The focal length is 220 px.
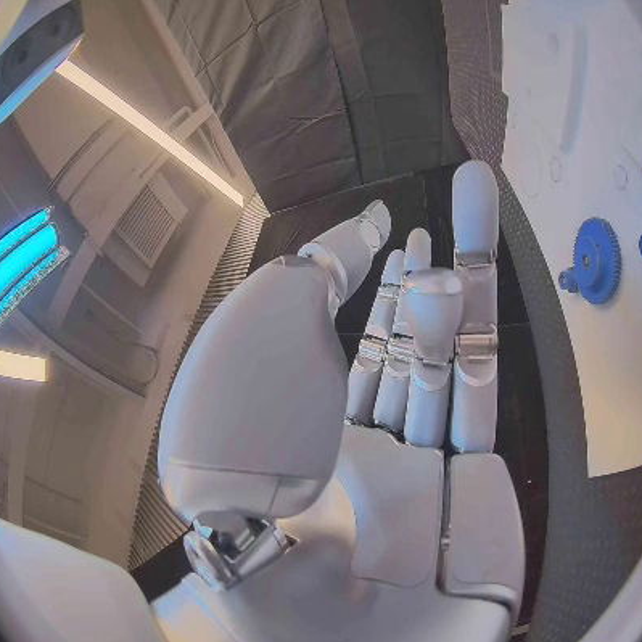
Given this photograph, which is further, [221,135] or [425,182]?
[221,135]

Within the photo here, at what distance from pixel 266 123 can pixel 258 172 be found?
0.292 metres

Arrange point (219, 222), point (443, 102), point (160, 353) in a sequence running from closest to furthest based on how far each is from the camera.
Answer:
point (443, 102)
point (160, 353)
point (219, 222)

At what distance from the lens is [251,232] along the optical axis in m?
1.546

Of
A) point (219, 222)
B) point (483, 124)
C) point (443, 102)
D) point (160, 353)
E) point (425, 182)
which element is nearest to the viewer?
point (483, 124)

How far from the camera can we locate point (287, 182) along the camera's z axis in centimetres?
128.8

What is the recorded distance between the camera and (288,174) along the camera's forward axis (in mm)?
1243

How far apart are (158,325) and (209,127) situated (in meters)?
1.875

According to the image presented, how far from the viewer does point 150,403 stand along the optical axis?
1.468 m

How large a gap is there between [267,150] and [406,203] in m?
0.848

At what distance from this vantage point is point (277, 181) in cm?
128.8

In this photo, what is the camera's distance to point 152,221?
5.120ft

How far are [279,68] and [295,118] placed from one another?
0.238 meters

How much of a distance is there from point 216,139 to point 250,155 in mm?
1517

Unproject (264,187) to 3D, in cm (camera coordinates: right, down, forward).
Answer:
(-38.5, -71.3, 133.3)

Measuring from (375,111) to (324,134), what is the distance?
0.980ft

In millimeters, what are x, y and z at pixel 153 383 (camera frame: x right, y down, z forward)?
(-1407, 448, 1526)

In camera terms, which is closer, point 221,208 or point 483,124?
point 483,124

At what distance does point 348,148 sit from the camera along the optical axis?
1.063 meters

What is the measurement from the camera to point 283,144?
1.095 metres

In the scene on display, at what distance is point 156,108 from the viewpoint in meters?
1.416

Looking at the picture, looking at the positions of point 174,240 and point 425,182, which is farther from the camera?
point 174,240

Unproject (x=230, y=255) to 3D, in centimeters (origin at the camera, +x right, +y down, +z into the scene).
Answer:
(-68.7, -39.2, 155.0)
